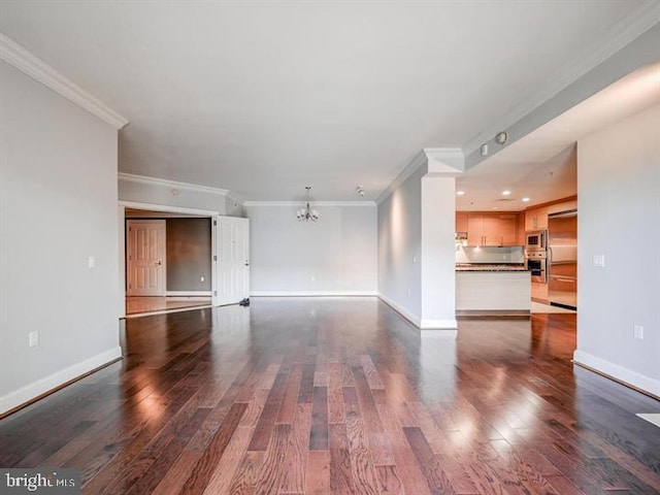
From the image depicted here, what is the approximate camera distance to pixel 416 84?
2998 mm

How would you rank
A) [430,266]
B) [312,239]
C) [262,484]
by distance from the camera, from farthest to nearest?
[312,239] > [430,266] > [262,484]

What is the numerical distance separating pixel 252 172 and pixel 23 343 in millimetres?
4329

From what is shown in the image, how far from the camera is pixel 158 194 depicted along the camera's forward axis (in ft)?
21.8

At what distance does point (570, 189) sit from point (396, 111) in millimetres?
4662

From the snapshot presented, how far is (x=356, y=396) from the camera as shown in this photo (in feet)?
8.89

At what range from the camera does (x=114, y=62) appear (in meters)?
2.67

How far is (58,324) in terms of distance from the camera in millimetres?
2955

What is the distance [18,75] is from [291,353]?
3526 millimetres

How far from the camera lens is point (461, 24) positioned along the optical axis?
2219mm

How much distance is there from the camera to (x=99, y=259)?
3.53 m

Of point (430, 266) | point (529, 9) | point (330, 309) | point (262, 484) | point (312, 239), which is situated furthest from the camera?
point (312, 239)

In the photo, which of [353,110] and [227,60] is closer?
[227,60]

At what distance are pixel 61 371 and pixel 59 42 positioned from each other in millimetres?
2692

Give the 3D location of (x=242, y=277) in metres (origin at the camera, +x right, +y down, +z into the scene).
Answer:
(-2.16, 0.75, 8.25)

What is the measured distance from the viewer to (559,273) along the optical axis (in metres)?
7.60

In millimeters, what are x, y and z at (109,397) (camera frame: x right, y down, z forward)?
(-1810, 1234, 2740)

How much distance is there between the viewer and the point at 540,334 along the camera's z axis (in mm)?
4910

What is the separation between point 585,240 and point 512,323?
105 inches

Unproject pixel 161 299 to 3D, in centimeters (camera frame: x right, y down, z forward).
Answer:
(-444, 137, 878)

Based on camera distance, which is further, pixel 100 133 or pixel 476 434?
pixel 100 133

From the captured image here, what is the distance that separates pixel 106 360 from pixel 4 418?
120 cm

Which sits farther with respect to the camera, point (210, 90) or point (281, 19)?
point (210, 90)
